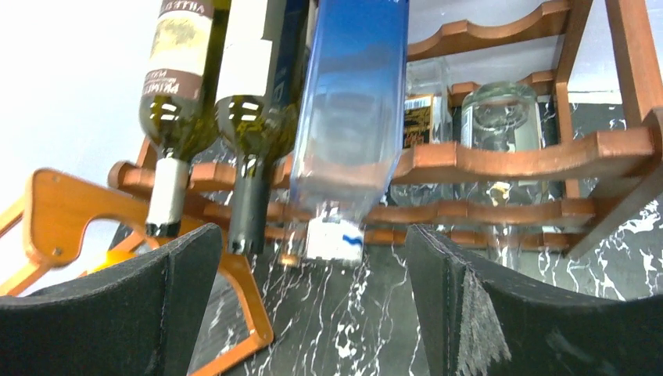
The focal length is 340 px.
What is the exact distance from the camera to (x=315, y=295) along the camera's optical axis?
490 millimetres

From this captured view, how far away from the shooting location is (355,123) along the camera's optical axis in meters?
0.191

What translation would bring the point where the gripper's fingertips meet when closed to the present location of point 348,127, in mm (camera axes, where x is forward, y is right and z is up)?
(41, 17, 53)

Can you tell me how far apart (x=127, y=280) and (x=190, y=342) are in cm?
4.5

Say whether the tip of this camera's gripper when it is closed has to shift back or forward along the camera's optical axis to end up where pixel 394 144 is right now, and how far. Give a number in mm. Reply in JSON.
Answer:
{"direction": "forward", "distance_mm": 41}

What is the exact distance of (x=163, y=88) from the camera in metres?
0.298

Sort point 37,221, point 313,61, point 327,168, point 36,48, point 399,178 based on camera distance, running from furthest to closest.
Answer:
point 36,48 > point 37,221 > point 399,178 > point 313,61 > point 327,168

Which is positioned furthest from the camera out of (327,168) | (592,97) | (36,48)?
(36,48)

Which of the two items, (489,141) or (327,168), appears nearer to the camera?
(327,168)

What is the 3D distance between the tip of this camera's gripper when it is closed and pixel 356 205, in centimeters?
4.3

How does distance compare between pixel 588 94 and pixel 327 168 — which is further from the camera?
pixel 588 94

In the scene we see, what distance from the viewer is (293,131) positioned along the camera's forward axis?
0.270m

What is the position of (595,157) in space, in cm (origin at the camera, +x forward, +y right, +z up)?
(17.4, 13.7, 1.8)

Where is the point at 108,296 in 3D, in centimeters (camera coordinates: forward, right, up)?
(7.4, -4.9, -2.3)

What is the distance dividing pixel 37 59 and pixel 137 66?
18.1 cm

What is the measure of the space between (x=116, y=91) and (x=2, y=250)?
1.602 feet

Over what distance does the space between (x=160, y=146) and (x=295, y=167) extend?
190mm

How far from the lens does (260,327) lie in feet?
1.575

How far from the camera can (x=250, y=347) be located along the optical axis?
1.562ft

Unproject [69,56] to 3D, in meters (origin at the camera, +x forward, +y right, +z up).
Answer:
(0.638, -0.500, 0.257)

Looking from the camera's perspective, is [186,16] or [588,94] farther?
[588,94]

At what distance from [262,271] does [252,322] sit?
8.9 cm

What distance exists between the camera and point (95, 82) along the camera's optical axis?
684 millimetres

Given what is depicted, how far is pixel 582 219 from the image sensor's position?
10.51 inches

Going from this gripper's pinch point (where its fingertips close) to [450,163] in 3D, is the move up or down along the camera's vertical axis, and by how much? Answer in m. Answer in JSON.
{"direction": "up", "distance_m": 0.034}

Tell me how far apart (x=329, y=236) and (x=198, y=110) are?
197 mm

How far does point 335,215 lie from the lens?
186 millimetres
